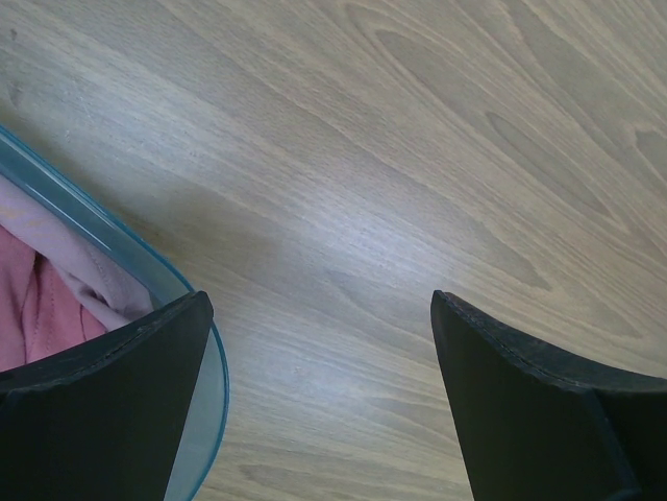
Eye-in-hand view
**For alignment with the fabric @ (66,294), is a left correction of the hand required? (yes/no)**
yes

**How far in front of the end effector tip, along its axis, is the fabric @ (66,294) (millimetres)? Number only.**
10

